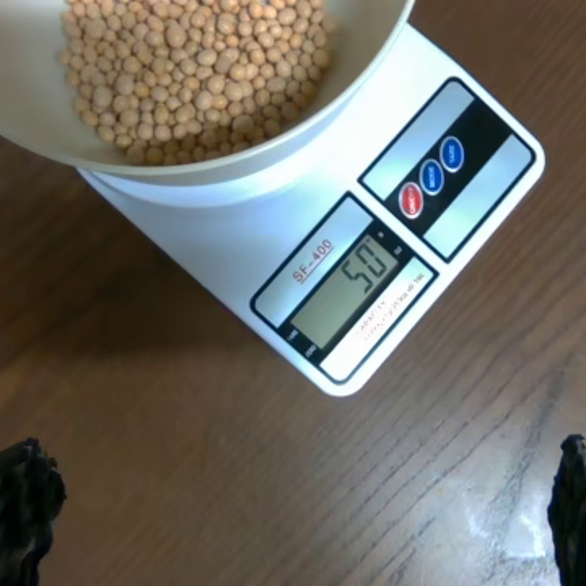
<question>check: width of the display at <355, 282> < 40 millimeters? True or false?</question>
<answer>True.</answer>
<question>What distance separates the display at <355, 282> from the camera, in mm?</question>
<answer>Looks like 238 millimeters.</answer>
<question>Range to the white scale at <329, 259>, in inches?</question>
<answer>Maybe 9.3 inches.</answer>
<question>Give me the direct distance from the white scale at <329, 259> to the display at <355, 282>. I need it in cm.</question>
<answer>1.5 centimeters</answer>
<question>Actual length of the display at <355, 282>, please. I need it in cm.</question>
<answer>About 5.2 centimeters, I think.</answer>
